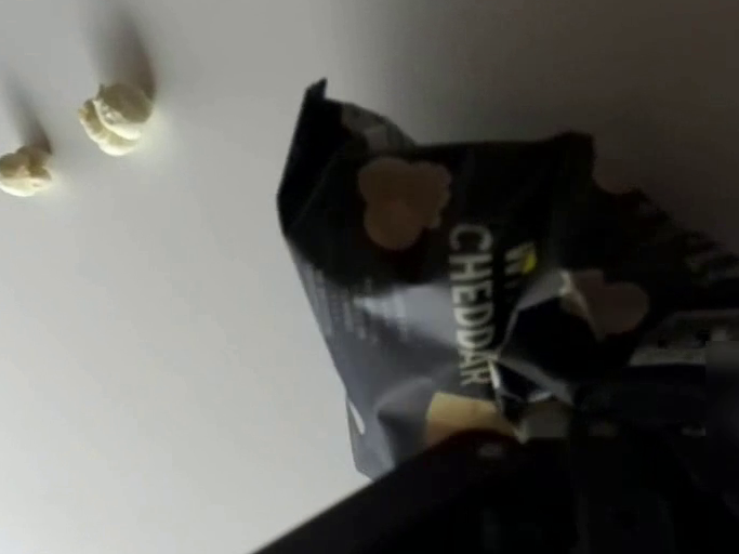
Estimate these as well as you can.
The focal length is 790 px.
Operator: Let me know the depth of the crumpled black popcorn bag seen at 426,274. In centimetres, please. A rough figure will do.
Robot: 14 centimetres from the camera.
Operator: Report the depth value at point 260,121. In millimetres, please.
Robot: It's about 222 millimetres away.
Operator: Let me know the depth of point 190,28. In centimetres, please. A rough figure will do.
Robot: The depth is 22 centimetres.
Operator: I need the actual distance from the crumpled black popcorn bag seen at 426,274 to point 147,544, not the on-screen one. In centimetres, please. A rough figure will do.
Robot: Around 25 centimetres.
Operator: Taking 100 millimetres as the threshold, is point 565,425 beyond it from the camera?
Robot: yes
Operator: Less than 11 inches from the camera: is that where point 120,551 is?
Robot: no
